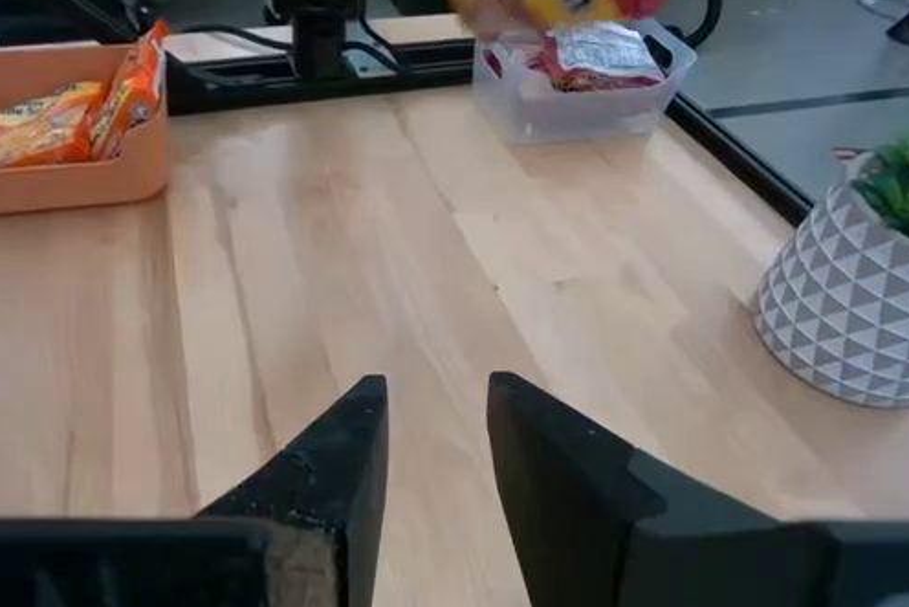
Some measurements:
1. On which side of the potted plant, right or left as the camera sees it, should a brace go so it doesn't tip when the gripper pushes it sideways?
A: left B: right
B: right
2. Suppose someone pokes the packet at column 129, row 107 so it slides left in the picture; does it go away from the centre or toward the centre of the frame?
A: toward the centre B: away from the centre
B: away from the centre
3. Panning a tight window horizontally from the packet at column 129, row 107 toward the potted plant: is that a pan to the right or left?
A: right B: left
A: right
